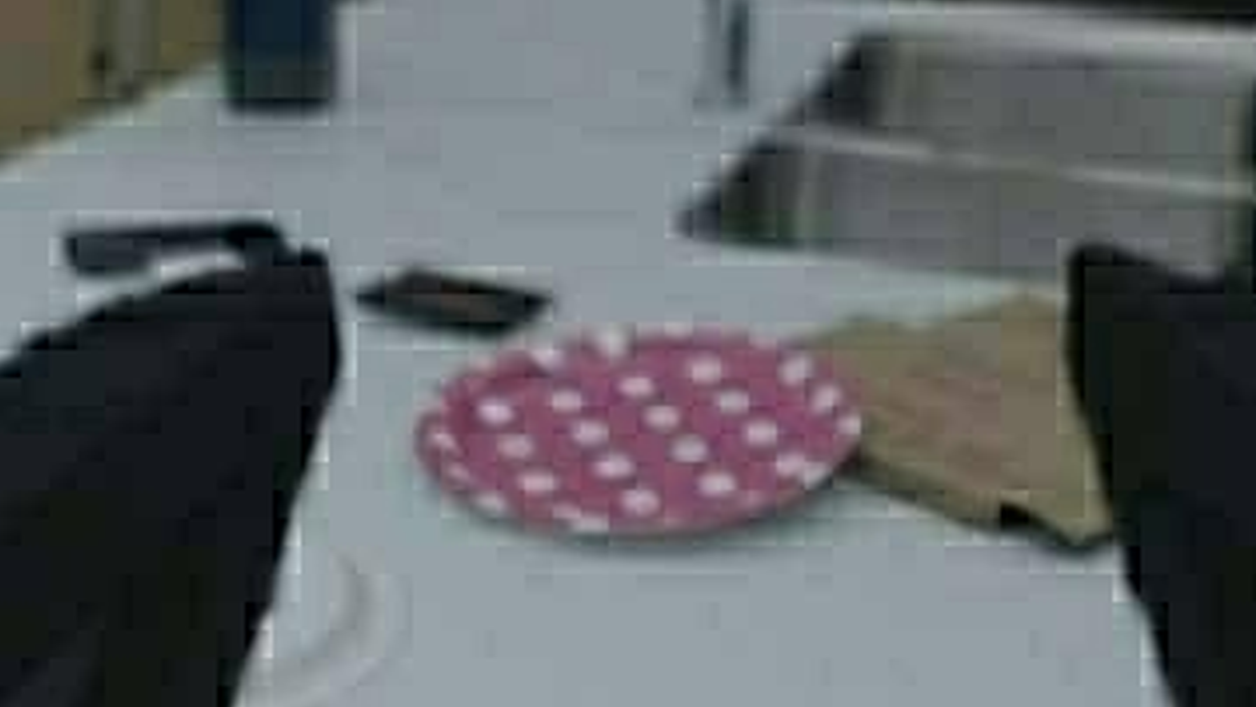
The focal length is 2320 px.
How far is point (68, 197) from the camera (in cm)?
148.6
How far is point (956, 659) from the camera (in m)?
0.914
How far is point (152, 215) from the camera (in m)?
1.456
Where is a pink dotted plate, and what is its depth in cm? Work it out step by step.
Pixel: (634, 435)
Opposite edges: (417, 440), (858, 427)
Size in pixels = √((858 - 417)² + (440 - 427)²) = 441 px
Real size ≈ 20.6 cm
Depth = focal length · real size / size in pixels = 2320 · 20.6 / 441 = 108.4 cm
